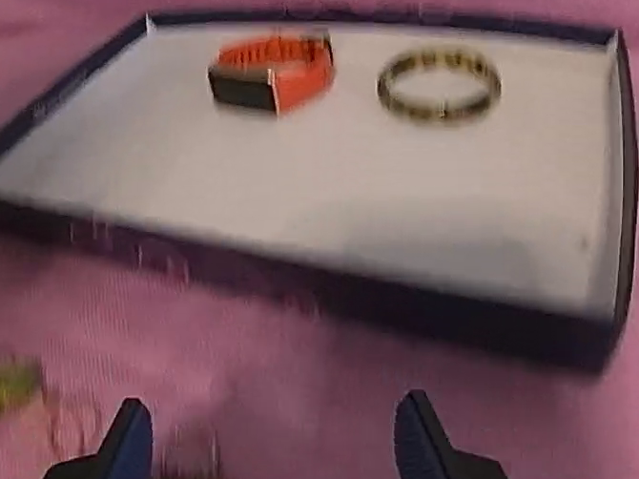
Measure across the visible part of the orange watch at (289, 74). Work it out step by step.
Actual span ≈ 6.3 cm
Opposite edges: (209, 74), (333, 74)
Span in pixels = 333 - 209 = 124 px
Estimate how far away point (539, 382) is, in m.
0.16
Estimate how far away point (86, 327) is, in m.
0.22
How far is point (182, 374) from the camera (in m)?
0.19
